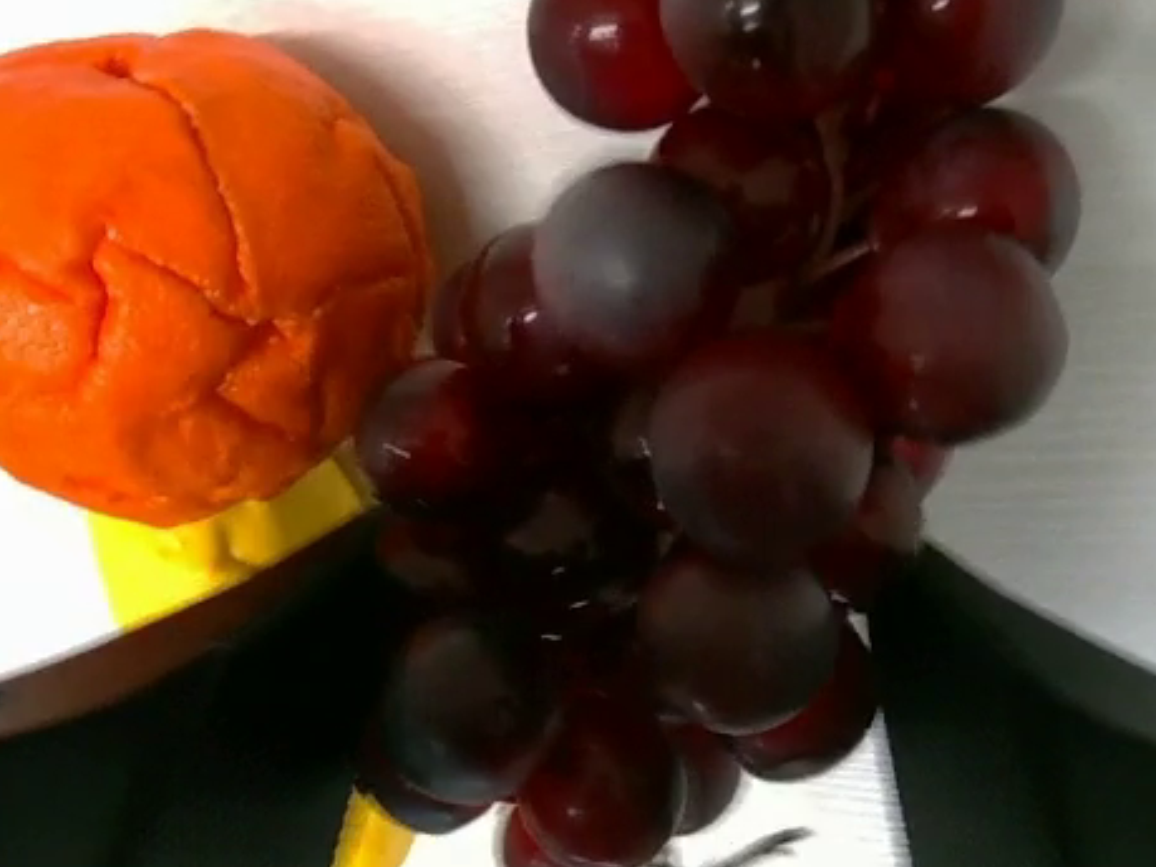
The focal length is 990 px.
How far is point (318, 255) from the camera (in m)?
0.12
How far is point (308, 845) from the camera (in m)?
0.11
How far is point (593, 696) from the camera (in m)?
0.12
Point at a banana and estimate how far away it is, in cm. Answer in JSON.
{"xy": [222, 555], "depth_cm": 16.6}
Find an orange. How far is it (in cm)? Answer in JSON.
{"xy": [144, 263], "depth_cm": 11.0}
